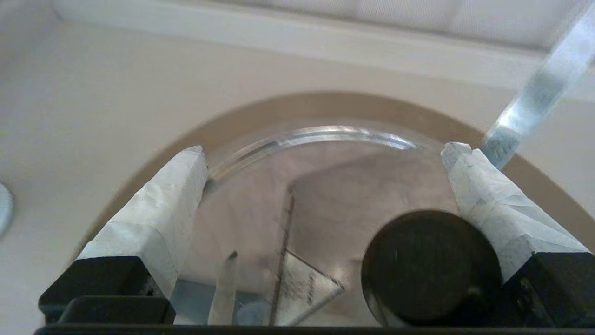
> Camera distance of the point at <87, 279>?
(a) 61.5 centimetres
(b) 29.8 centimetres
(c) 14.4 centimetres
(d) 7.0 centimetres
d
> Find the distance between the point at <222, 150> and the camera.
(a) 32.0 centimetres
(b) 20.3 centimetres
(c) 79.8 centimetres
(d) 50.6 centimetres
b
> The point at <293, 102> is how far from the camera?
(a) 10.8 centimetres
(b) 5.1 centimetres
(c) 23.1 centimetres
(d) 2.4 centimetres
c
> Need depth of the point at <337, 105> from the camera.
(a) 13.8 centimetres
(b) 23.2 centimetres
b
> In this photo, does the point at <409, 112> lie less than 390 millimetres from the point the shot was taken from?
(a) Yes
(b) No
a
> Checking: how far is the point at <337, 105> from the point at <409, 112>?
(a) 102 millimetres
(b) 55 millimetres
b
